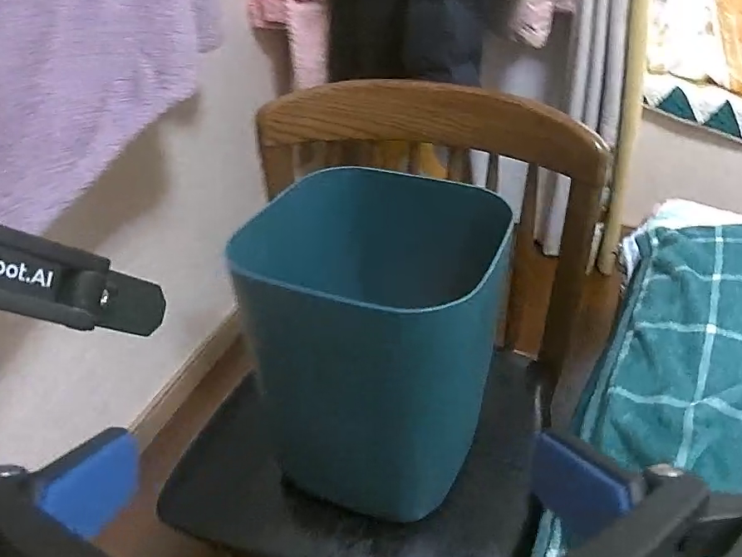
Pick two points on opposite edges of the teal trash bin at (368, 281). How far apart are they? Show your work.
Physical size ≈ 34.2 cm
Edges: (326, 498), (382, 171)
Apparent size = √((382 - 326)² + (498 - 171)²) = 332 px
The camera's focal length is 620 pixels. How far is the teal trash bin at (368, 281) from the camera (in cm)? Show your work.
Depth = focal length · physical size / apparent size = 620 · 34.2 / 332 = 63.9 cm
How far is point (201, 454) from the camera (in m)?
0.705
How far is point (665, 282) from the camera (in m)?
0.668
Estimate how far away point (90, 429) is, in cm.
110.0
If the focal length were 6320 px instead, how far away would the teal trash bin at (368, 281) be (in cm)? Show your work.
Depth = focal length · physical size / apparent size = 6320 · 34.2 / 332 = 651.0 cm
